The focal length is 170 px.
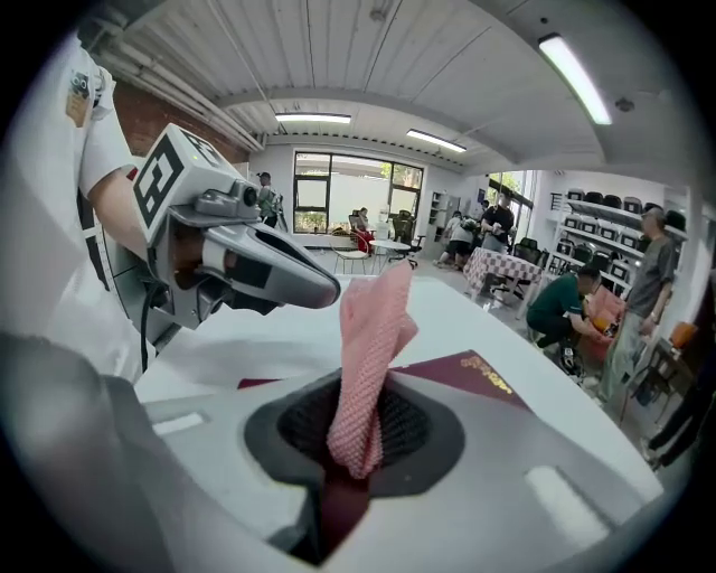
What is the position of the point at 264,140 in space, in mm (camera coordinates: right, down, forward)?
(-2318, -3545, 3030)

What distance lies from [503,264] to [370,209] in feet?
12.325

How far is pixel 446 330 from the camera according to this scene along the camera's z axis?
0.988ft

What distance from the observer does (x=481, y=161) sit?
3354mm

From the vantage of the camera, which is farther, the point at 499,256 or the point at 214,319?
the point at 499,256

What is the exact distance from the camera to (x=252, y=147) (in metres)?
2.925

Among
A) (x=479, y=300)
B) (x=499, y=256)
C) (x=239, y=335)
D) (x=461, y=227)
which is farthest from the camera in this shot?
(x=461, y=227)

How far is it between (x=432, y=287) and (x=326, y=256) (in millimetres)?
3562

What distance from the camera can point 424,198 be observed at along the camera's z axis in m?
4.283

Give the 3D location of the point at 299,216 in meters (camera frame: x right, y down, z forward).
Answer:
(-1.704, -1.949, 4.435)

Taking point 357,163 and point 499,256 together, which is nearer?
point 499,256

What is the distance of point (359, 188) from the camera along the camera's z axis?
14.331ft

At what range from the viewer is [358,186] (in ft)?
14.240

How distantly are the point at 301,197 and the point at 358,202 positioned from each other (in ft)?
5.286

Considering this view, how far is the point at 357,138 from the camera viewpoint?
3516 mm

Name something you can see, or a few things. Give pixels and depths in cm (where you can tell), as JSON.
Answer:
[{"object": "cloth", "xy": [368, 335]}, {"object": "book", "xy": [476, 376], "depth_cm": 13.9}]

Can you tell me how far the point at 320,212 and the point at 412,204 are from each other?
2720 mm

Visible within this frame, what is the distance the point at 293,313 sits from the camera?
0.983 feet
